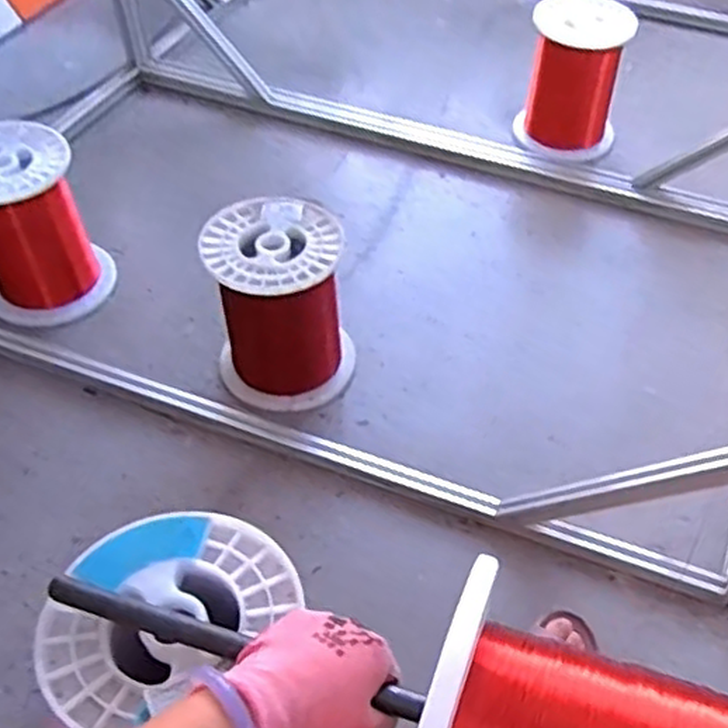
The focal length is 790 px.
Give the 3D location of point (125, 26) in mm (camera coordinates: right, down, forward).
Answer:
(-485, -680, 1814)

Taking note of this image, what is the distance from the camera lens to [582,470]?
3.712ft

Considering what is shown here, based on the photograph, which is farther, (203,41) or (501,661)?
(203,41)

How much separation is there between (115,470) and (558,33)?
1134mm

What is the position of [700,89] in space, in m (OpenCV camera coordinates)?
(0.728, -0.578, 1.772)

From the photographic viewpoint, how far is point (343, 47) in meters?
1.978

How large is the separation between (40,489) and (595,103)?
1254 mm

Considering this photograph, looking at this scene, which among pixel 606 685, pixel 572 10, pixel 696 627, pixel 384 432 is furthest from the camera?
pixel 572 10

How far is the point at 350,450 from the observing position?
3.894 feet

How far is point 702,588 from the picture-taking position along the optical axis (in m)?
0.975

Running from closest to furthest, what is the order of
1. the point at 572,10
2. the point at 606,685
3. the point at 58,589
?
the point at 606,685
the point at 58,589
the point at 572,10

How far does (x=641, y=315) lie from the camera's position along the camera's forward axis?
4.596ft

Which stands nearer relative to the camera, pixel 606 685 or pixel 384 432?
pixel 606 685

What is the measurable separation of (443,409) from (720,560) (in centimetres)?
46.3

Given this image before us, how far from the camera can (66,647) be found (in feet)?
1.658

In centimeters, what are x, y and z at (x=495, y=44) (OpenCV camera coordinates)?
(31.7, -73.7, 199.8)

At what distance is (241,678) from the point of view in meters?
0.415

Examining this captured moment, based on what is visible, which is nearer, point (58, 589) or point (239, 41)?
point (58, 589)

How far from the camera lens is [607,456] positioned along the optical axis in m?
1.149

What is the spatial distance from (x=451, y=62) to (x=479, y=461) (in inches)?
45.43

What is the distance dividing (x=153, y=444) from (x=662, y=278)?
940mm

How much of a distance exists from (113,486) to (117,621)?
61.0 cm

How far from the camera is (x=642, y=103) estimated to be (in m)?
1.754
